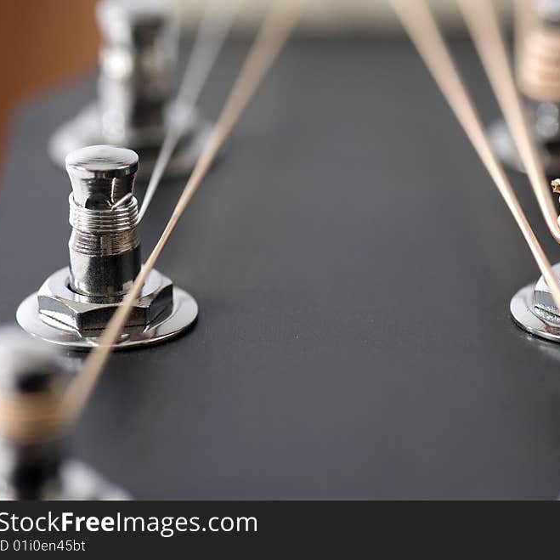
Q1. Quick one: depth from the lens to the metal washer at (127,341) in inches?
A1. 6.8in

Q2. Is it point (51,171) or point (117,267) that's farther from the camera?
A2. point (51,171)

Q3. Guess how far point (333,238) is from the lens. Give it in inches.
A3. 7.7in

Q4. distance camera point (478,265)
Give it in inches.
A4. 7.4in

